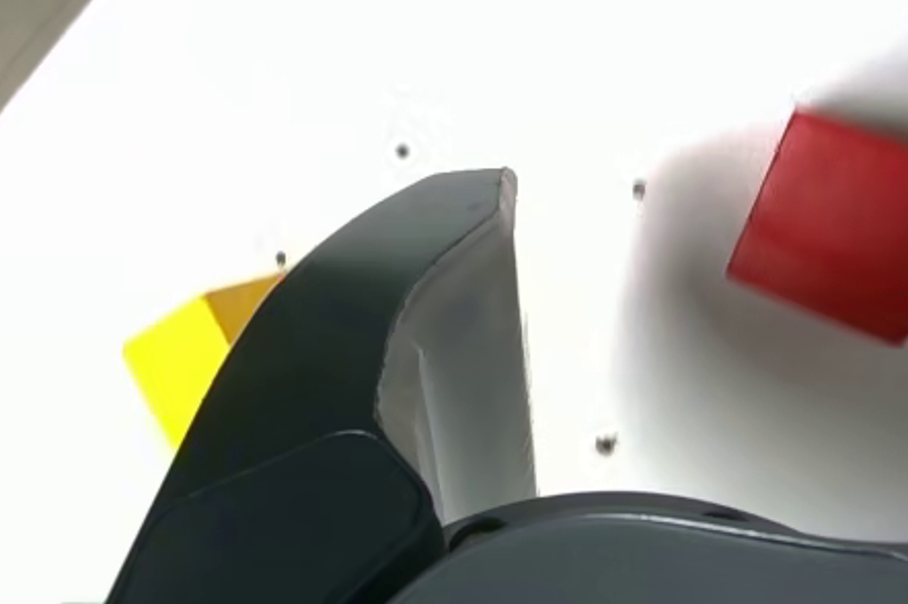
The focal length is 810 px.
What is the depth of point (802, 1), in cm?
20.1
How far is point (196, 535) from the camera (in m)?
0.068
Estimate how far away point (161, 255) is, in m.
0.285
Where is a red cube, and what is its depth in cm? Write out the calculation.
Pixel: (853, 224)
Edges: (818, 315), (892, 137)
Size in the image = sqrt((892 - 818)^2 + (315 - 137)^2) = 193 px
True size ≈ 4.2 cm
Depth = focal length * true size / size in the image = 810 * 4.2 / 193 = 17.6 cm
